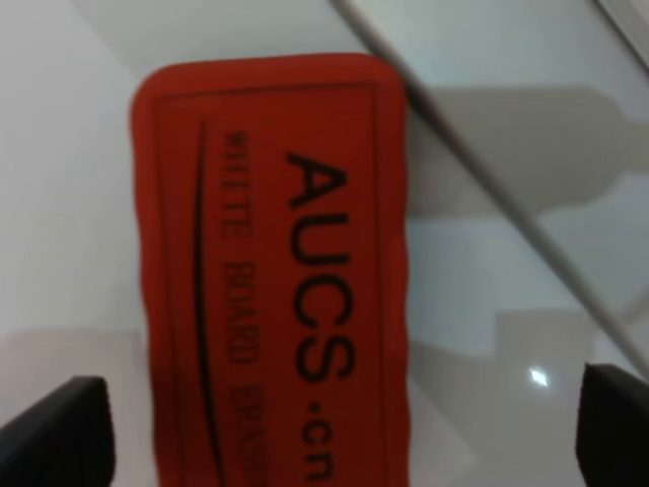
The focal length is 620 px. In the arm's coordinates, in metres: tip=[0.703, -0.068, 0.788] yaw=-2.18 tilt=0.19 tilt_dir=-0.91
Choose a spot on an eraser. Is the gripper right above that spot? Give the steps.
Eraser: pixel (274, 263)
Spot straight below the gripper: (331, 361)
Gap right in the image ≈ -0.013 m
Gap up in the image ≈ 0.022 m
Image right, in the arm's axes = (cos(yaw), sin(yaw)) = (cos(-2.18), sin(-2.18)) = (-0.572, -0.820)
Image up, in the arm's axes = (-sin(yaw), cos(yaw)) = (0.820, -0.572)
Move = gap right × image right + gap up × image up = -0.013 × (-0.572, -0.820) + 0.022 × (0.820, -0.572) = (0.025, -0.002) m
New position = tip + move = (0.703, -0.068) + (0.025, -0.002) = (0.728, -0.070) m
Distance to move = √(0.025² + (-0.002)²) = 0.025 m
Lined up (within 0.02 m)? 0.025 ≥ 0.02, so no
